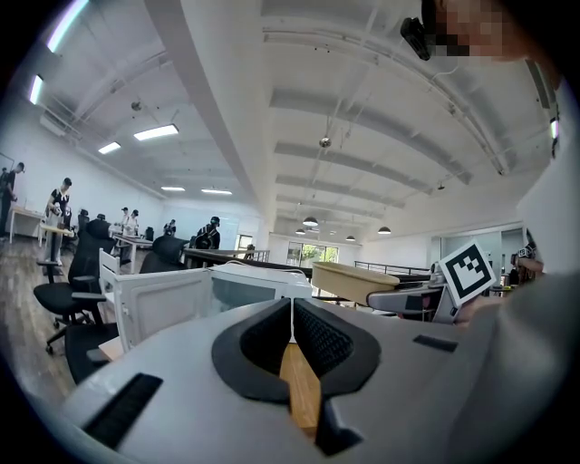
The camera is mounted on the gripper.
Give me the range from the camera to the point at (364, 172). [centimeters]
375.6
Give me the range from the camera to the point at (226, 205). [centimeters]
534.9
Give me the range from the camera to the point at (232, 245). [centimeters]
524.3
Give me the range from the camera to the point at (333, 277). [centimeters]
25.1
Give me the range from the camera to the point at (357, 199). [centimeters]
526.4
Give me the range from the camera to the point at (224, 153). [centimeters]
144.2
